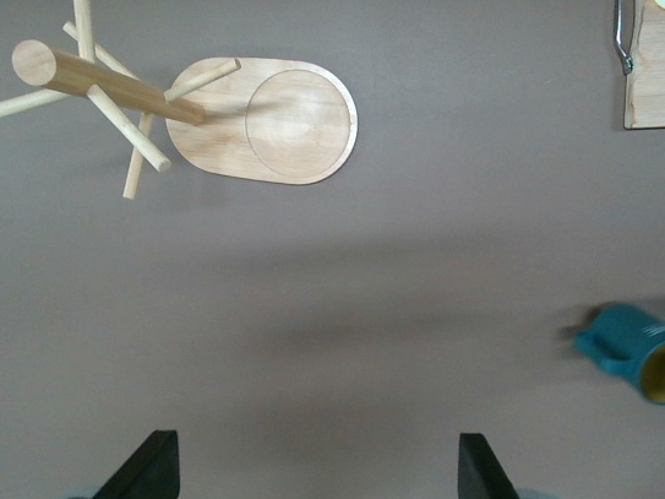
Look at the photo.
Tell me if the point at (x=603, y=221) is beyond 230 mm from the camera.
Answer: yes
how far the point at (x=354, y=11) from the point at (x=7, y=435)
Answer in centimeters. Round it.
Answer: 69 cm
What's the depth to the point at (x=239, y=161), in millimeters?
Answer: 551 mm
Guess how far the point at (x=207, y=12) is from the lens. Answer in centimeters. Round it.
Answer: 53 cm
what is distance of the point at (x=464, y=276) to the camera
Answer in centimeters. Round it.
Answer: 58 cm
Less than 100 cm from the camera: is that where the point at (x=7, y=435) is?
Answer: yes
